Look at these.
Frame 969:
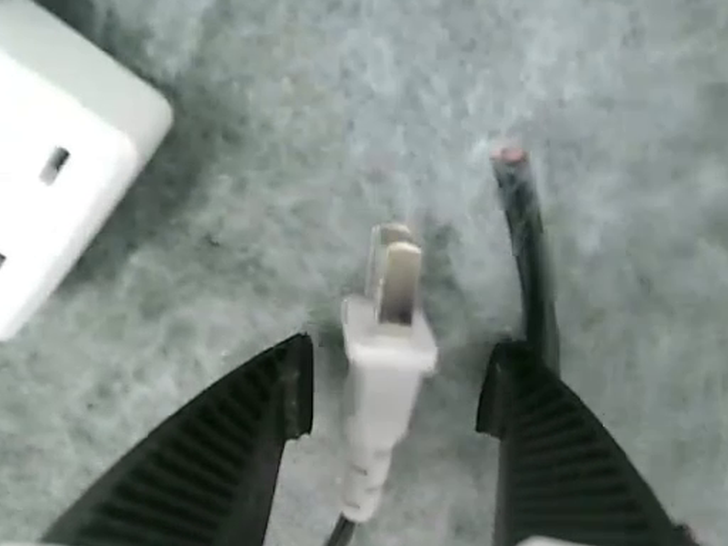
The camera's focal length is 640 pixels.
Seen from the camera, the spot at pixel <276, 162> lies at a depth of eleven centimetres.
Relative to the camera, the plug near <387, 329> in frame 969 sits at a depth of twelve centimetres.
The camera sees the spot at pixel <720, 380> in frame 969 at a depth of thirteen centimetres.
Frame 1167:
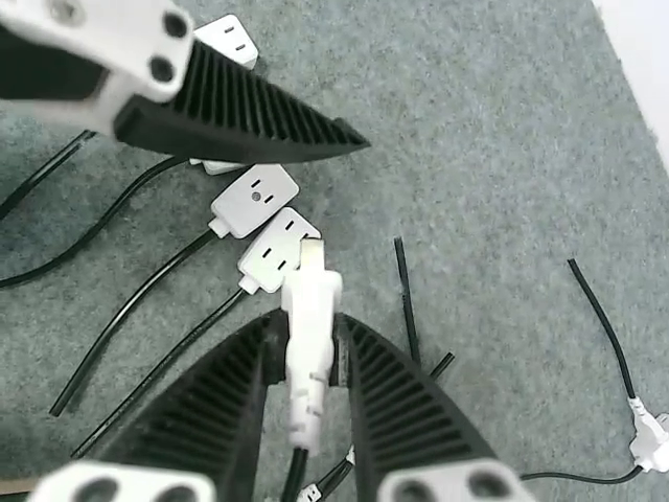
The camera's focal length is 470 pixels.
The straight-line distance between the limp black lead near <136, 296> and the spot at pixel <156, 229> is four centimetres.
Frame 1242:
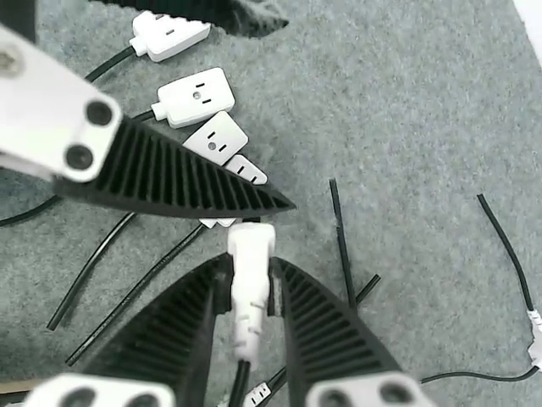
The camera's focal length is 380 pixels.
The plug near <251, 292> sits twelve centimetres from the camera.
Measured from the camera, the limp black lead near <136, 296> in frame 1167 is twenty-seven centimetres away.
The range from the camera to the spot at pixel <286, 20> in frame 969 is ten centimetres.
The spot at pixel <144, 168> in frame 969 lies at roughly twelve centimetres from the camera.
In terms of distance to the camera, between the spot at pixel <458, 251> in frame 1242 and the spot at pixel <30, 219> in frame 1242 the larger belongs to the spot at pixel <458, 251> in frame 1242.
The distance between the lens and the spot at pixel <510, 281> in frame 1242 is thirty-eight centimetres.
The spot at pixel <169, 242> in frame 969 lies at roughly twelve centimetres from the camera.
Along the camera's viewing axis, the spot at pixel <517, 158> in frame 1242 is thirty-nine centimetres out.
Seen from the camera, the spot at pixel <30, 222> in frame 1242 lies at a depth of twenty-six centimetres.
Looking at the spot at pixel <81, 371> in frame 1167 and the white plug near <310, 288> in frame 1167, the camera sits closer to the white plug near <310, 288> in frame 1167.
